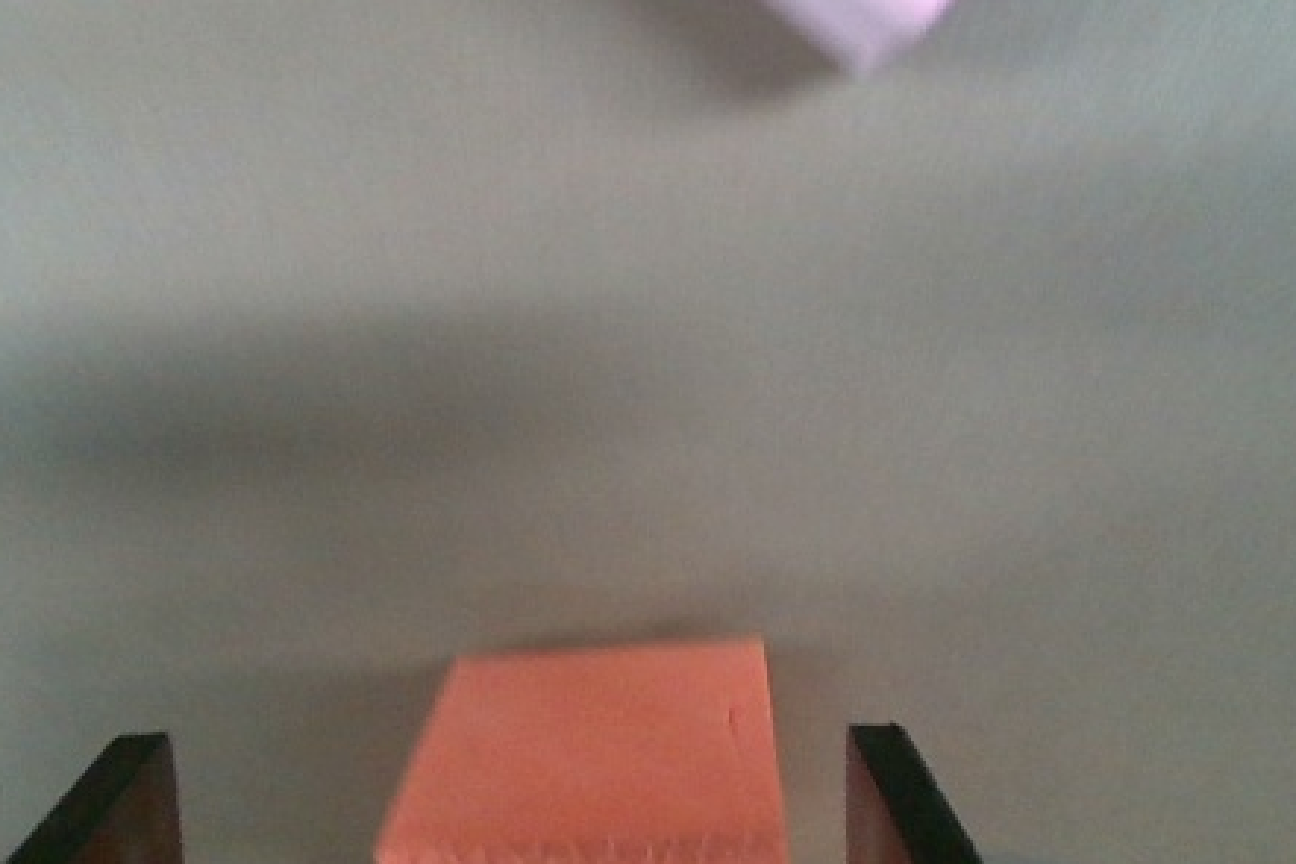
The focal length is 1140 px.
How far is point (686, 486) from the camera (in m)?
0.22
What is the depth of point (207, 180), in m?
0.22
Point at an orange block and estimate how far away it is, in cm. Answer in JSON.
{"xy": [580, 853], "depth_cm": 15.6}
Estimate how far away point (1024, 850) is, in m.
0.22
